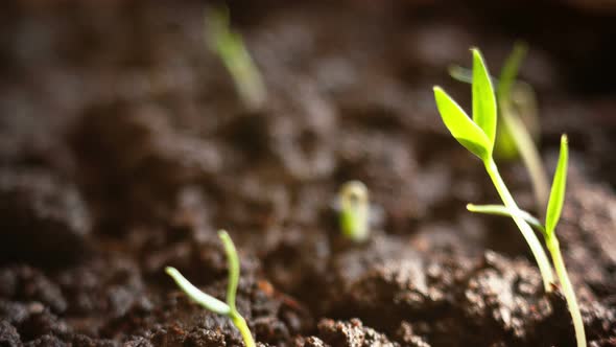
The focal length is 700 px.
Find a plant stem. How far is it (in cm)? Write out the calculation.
Position in the image: (522, 226)
Edges: (488, 159), (551, 290)
Span in pixels = √((551 − 488)² + (290 − 159)²) = 145 px
Physical span ≈ 2.3 cm
Distance = focal length × physical span ÷ span in pixels = 700 × 2.3 ÷ 145 = 11.1 cm
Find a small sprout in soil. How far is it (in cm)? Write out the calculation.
Position in the image: (484, 147)
Edges: (472, 49), (549, 290)
Span in pixels = √((549 − 472)² + (290 − 49)²) = 253 px
Physical span ≈ 3.8 cm
Distance = focal length × physical span ÷ span in pixels = 700 × 3.8 ÷ 253 = 10.5 cm
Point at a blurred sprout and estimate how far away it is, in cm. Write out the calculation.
Position in the image: (235, 58)
Edges: (210, 8), (260, 107)
Span in pixels = √((260 − 210)² + (107 − 8)²) = 111 px
Physical span ≈ 2.8 cm
Distance = focal length × physical span ÷ span in pixels = 700 × 2.8 ÷ 111 = 17.7 cm
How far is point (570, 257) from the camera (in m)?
0.13
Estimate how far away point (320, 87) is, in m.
0.18
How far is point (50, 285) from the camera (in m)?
0.13
